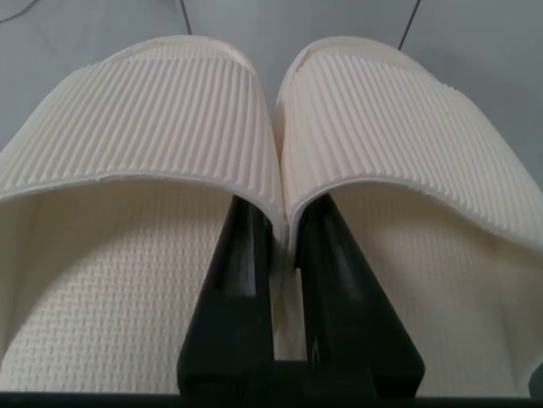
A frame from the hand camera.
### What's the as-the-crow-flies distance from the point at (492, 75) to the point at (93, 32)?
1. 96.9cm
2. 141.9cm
1. 96.9cm

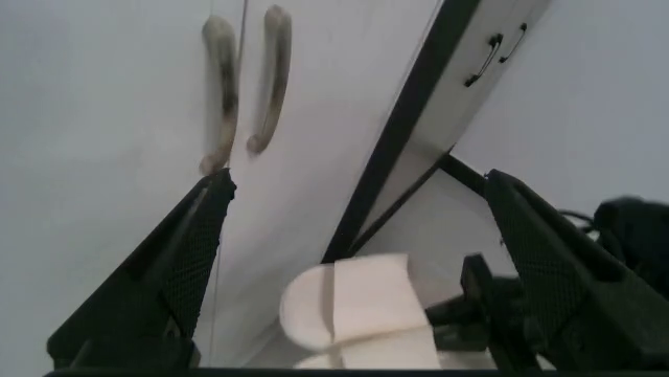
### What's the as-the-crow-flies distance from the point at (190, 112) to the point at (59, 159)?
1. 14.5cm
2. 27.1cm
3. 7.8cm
3. 7.8cm

